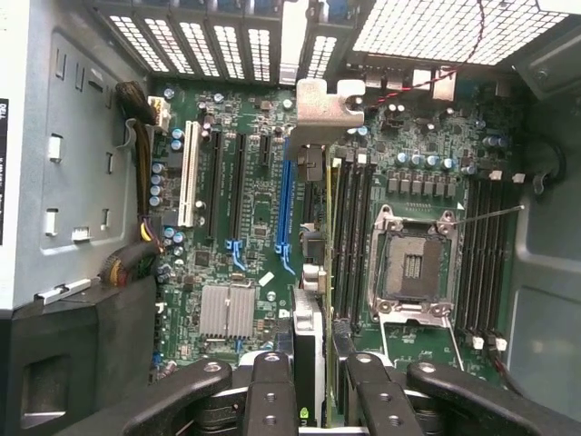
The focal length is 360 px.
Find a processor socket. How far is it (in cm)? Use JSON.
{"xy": [413, 264], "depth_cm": 31.2}
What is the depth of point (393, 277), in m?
0.310
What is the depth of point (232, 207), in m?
0.302
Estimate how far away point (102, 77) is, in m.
0.222
